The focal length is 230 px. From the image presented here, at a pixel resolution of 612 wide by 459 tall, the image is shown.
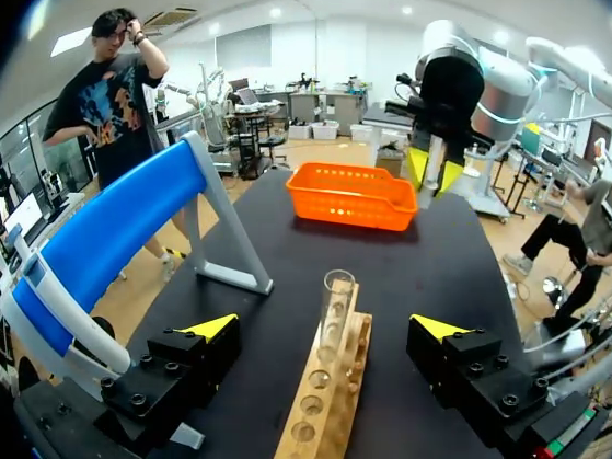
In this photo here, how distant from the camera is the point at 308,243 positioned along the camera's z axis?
0.486 meters

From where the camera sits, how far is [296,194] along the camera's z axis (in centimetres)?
50.7

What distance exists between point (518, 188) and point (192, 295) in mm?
3885

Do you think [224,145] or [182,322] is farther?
[224,145]

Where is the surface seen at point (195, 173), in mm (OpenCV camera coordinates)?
(-136, -68, 256)

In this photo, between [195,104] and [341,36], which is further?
[341,36]

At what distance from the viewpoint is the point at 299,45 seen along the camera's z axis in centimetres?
395.5

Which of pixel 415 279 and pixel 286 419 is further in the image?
pixel 415 279

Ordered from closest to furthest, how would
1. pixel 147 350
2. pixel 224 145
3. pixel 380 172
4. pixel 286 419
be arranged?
pixel 286 419 → pixel 147 350 → pixel 380 172 → pixel 224 145

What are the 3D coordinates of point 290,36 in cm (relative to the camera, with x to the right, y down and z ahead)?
(-43.4, -429.7, 385.9)

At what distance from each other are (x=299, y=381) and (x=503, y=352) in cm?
33.9

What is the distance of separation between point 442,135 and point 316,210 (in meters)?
0.340

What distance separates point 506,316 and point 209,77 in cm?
376.6

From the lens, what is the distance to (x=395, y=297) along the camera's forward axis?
36.8cm

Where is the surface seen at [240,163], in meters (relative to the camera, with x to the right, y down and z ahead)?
(-0.763, -0.755, 2.538)

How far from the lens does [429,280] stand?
387 millimetres

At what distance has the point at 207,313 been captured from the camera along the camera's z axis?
1.172ft

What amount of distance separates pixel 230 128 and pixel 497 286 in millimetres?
3398

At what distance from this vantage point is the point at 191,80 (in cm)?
418.4

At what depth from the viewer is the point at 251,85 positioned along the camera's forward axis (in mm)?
4822

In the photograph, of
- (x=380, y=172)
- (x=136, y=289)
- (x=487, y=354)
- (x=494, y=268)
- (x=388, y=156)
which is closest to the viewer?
(x=487, y=354)

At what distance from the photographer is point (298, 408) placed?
0.174 m

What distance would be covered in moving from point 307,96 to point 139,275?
136.25 inches
